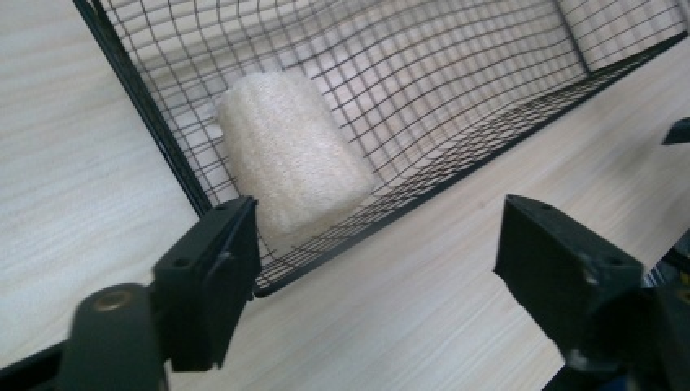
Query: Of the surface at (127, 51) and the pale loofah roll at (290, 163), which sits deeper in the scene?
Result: The surface at (127, 51)
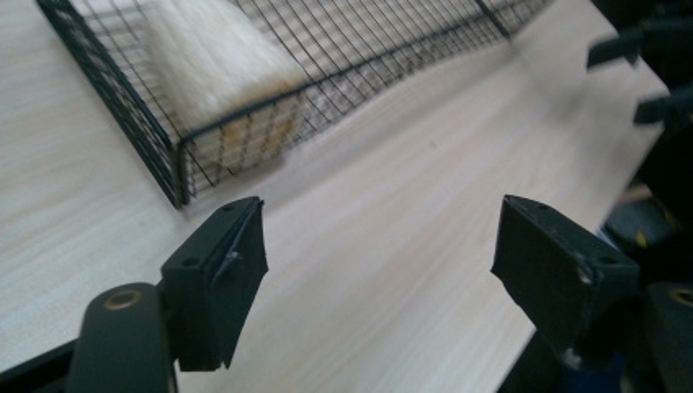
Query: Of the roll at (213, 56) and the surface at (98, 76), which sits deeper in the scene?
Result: The surface at (98, 76)
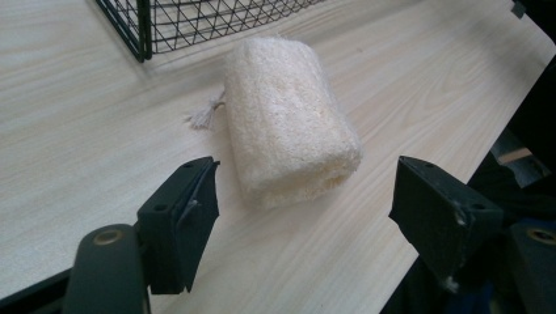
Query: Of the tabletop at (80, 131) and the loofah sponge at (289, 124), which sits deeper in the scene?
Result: The tabletop
